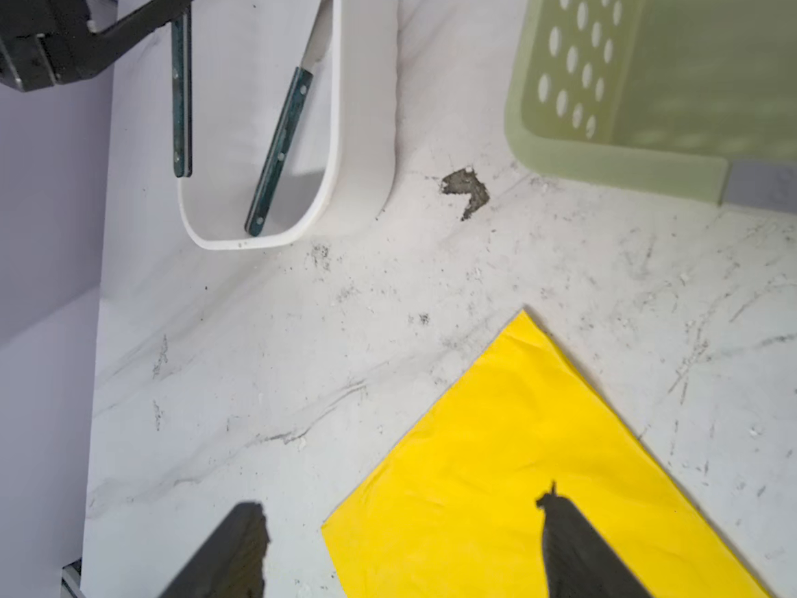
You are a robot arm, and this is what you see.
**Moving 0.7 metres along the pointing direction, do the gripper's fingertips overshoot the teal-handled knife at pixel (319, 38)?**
yes

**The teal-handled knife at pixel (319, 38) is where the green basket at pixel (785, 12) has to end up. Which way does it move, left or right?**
left

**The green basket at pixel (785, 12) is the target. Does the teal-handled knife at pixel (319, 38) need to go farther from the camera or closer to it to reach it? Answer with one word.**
closer

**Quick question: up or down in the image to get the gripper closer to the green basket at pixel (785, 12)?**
up

